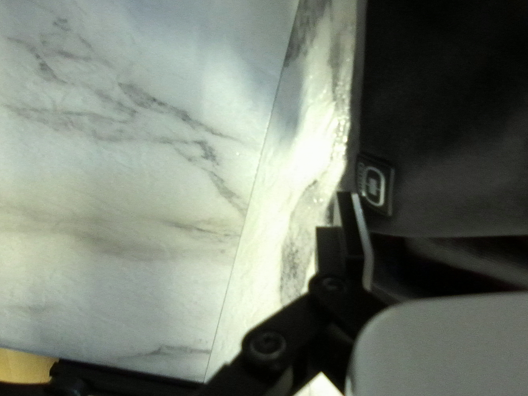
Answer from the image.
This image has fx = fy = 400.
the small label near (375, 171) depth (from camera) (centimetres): 16.3
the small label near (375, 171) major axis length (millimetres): 21
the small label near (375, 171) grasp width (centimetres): 1.5
